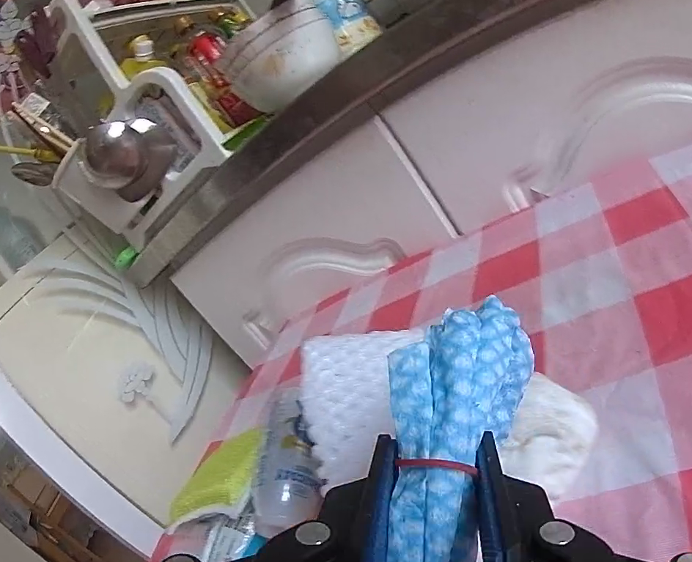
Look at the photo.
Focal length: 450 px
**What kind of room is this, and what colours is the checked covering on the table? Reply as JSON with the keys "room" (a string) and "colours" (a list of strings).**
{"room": "kitchen", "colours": ["red", "white"]}

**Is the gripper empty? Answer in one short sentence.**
No, the gripper is holding a bundled blue cloth.

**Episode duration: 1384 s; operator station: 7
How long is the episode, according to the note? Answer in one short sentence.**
The episode lasts 1384 s.

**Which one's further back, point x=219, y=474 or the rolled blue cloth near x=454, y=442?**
Point x=219, y=474

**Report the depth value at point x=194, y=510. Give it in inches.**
11.0 inches

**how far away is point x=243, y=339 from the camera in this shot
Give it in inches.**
25.4 inches

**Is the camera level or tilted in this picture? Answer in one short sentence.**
The camera is tilted, so the counter and cupboards run at a slant.

